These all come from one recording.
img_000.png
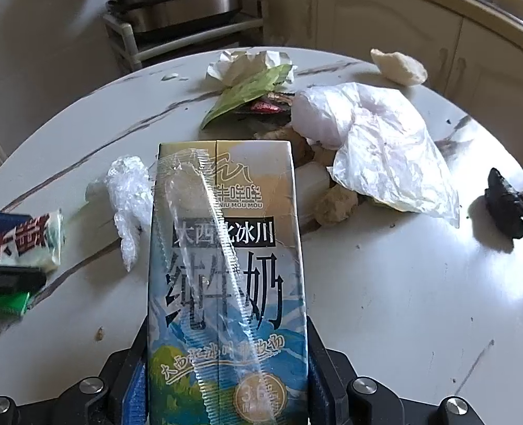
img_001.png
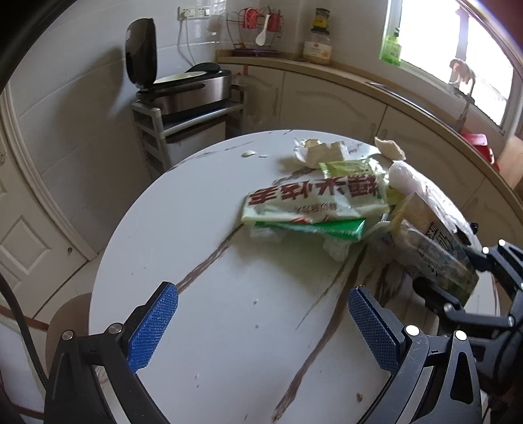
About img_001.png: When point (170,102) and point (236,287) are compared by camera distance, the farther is point (170,102).
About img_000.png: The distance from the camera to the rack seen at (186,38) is 81 cm.
